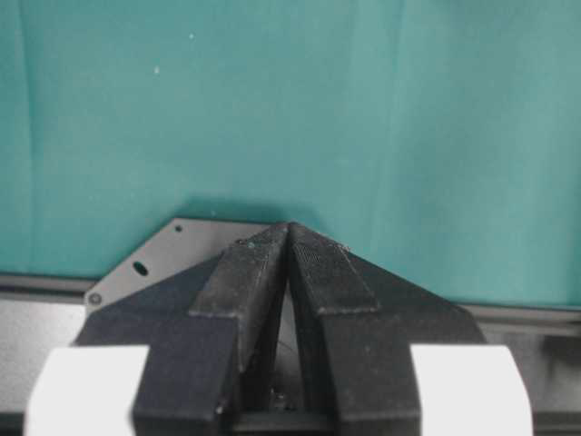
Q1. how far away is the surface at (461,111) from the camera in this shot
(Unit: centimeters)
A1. 39cm

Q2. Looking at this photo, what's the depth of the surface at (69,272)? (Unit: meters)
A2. 0.41m

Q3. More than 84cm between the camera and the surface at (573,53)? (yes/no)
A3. no

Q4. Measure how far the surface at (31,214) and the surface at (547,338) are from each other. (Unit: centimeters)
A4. 39cm

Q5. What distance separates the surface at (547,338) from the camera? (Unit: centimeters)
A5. 44cm

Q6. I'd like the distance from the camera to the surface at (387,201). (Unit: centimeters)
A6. 41cm

